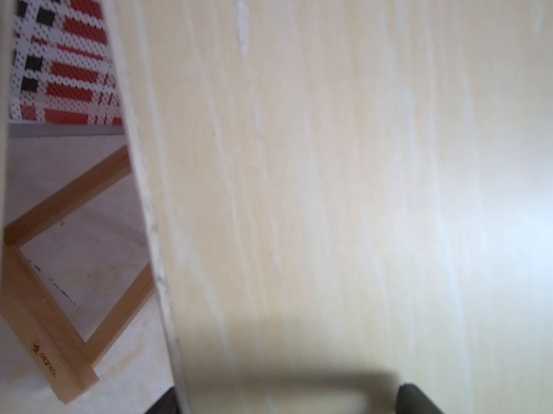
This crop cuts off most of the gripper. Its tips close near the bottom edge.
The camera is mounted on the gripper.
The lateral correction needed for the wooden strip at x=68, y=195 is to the left.
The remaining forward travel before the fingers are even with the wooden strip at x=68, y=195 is 0.20 meters.
